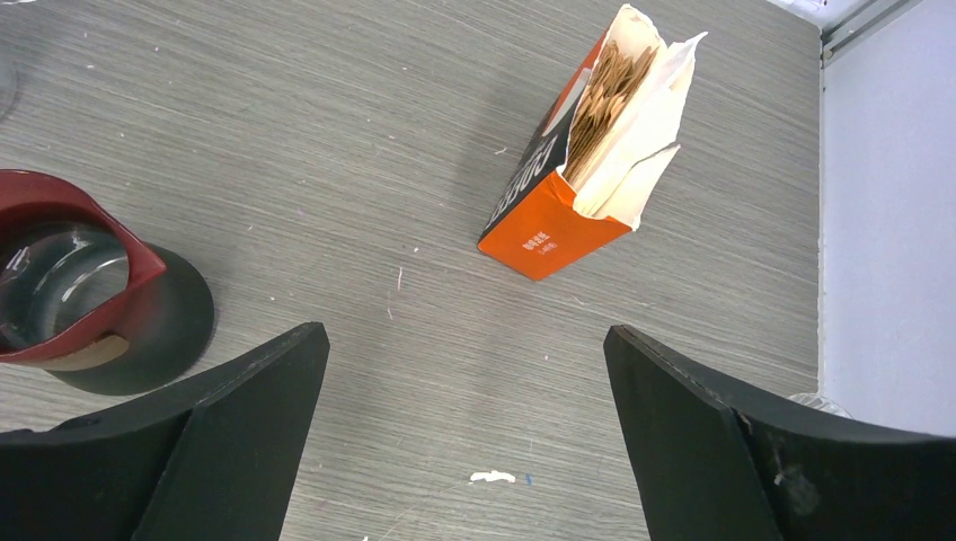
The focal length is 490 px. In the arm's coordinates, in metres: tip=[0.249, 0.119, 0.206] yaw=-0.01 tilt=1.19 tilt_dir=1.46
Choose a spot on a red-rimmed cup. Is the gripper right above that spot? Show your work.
Red-rimmed cup: pixel (107, 315)
Going straight down, the gripper lands at: (394, 387)
Error right in the image ≈ -0.125 m
Error up in the image ≈ 0.015 m
Image right, in the arm's axes = (cos(yaw), sin(yaw)) = (cos(-0.01), sin(-0.01)) = (1.000, -0.010)
Image up, in the arm's axes = (-sin(yaw), cos(yaw)) = (0.010, 1.000)
Move = error right * image right + error up * image up = -0.125 * (1.000, -0.010) + 0.015 * (0.010, 1.000) = (-0.125, 0.016) m
Goal = tip + move = (0.249, 0.119) + (-0.125, 0.016) = (0.124, 0.135) m
Length of the move = sqrt((-0.125)^2 + 0.016^2) = 0.126 m
Lined up (within 0.02 m)? 0.126 >= 0.02, so no
